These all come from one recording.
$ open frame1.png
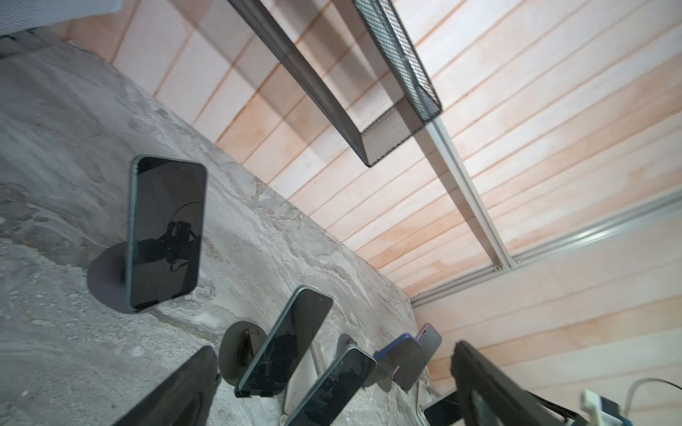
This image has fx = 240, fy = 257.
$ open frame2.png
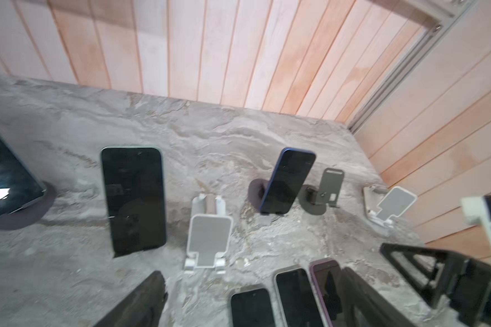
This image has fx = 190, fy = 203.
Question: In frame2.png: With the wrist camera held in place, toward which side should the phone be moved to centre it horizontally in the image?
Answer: right

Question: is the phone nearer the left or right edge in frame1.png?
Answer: left

